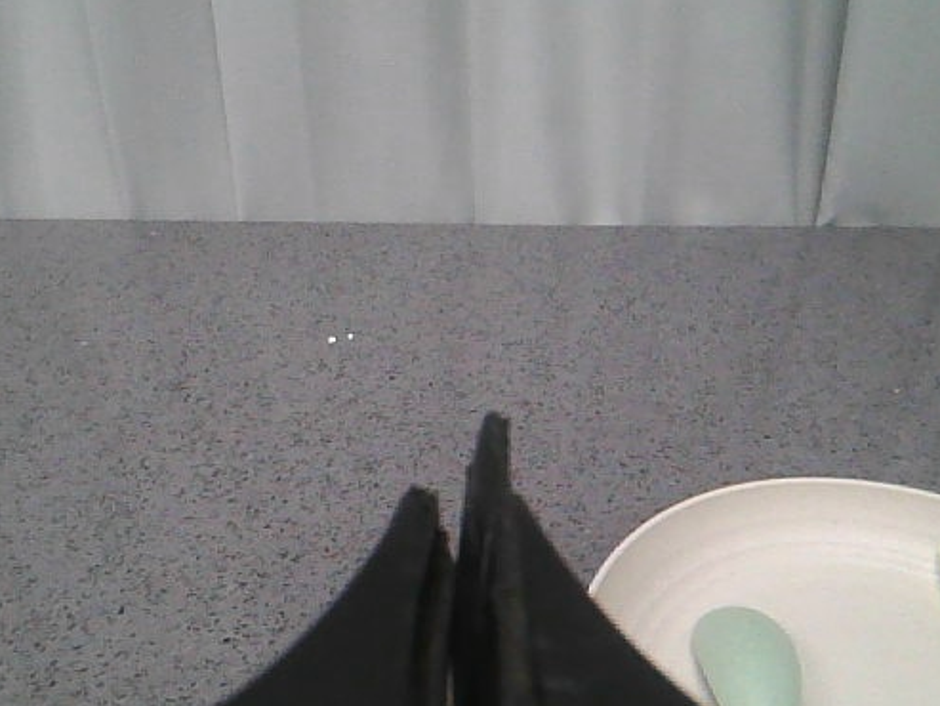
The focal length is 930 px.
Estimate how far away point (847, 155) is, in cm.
68.1
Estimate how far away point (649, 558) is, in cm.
37.2
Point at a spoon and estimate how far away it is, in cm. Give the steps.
Position in the image: (744, 651)
Opposite edges: (718, 703), (799, 664)
Span in pixels = √((799 - 718)² + (703 - 664)²) = 90 px
Actual span ≈ 3.3 cm
Distance = focal length · actual span / span in pixels = 930 · 3.3 / 90 = 34.1 cm
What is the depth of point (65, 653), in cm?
36.0
